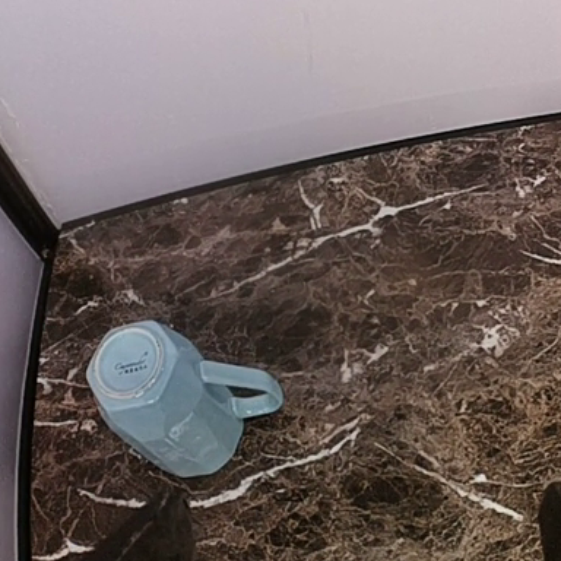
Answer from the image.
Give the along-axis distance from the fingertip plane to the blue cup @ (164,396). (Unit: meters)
Close to 0.142 m.
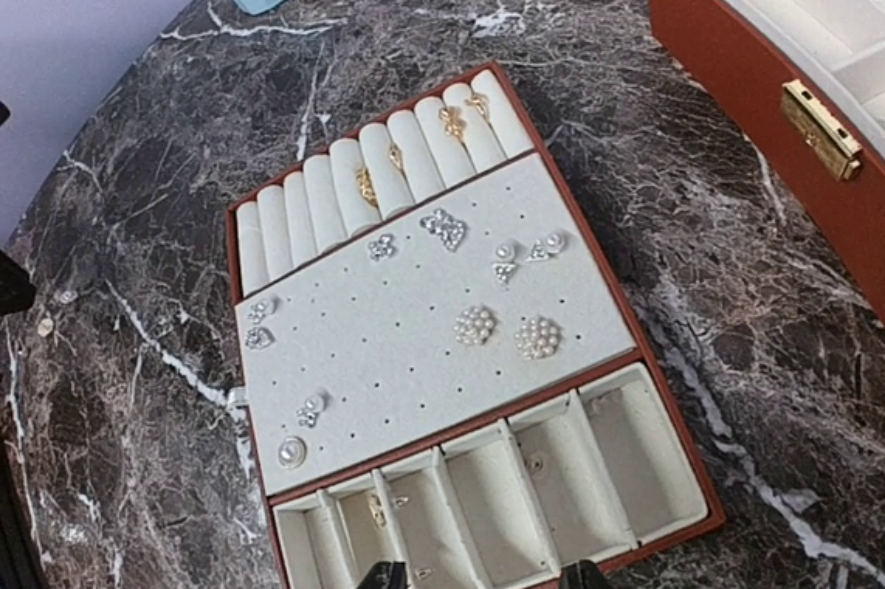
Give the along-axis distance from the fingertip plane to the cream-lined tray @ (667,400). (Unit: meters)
Close to 0.068 m.
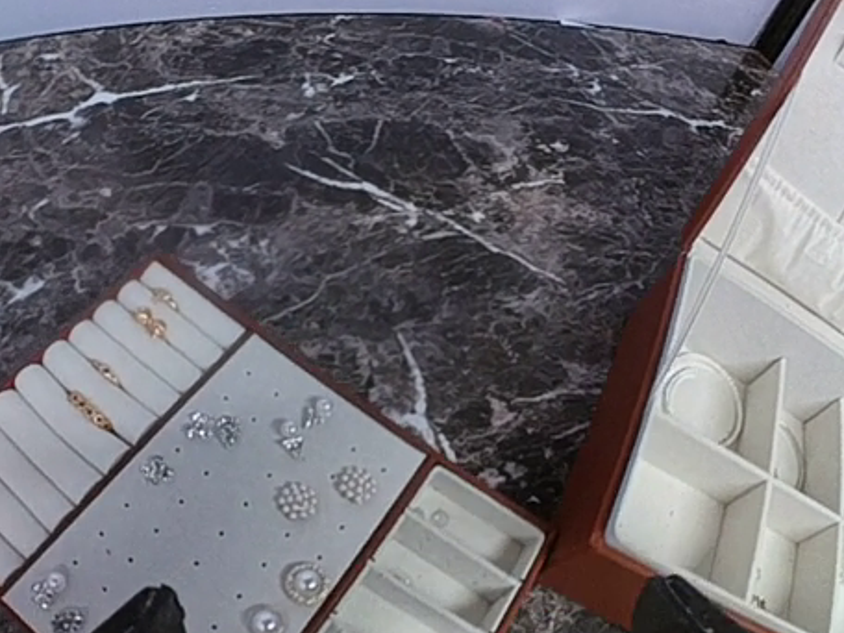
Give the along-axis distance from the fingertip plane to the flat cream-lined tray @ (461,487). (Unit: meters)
Close to 0.124 m.
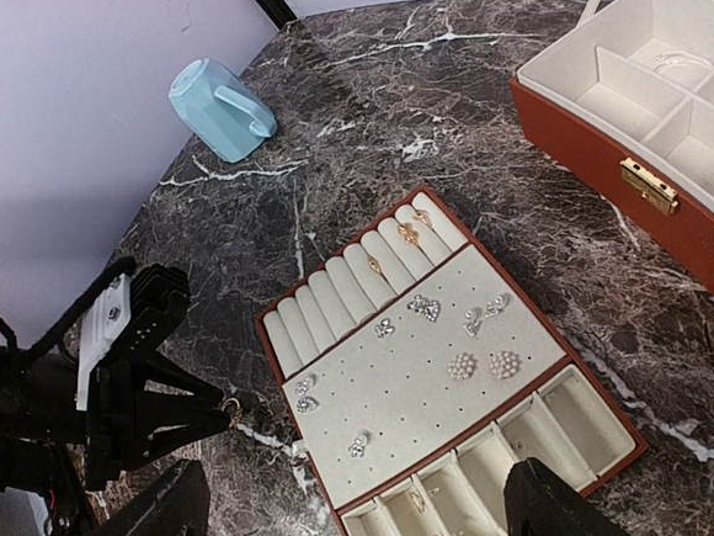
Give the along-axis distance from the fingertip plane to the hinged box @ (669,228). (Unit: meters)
Close to 0.115 m.
